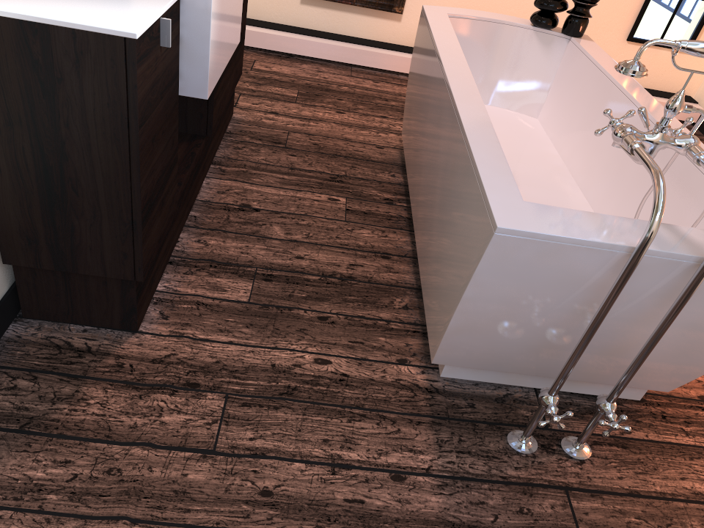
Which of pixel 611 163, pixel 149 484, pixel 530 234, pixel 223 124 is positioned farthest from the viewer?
pixel 223 124

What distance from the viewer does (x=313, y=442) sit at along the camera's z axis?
5.45 ft

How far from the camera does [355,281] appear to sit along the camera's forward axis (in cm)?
228

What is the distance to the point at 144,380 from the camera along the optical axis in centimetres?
174

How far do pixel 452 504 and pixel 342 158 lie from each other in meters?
1.94

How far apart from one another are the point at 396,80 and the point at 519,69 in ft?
4.20

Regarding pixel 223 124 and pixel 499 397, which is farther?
pixel 223 124

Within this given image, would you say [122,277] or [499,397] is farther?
[499,397]

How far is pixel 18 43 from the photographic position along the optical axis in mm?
1362

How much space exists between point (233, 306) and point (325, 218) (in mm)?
697

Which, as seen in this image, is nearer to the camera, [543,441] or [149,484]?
[149,484]

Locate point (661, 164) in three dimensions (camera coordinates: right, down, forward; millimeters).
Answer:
(985, -316, 2083)

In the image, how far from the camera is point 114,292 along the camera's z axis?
179cm

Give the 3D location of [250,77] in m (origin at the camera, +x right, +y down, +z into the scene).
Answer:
(-0.60, -1.09, 3.88)

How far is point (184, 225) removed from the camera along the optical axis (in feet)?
7.89

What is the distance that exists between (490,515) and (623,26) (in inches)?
154

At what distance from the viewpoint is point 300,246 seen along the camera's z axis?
7.93 ft

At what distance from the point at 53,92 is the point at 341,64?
10.4 ft

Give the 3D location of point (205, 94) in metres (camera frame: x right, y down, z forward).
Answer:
(-0.41, -0.47, 1.85)

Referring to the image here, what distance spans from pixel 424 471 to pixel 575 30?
2.27 meters

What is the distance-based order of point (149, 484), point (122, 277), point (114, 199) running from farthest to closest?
point (122, 277) > point (114, 199) > point (149, 484)

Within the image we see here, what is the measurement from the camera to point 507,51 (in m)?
3.15

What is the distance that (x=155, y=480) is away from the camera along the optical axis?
1494 millimetres
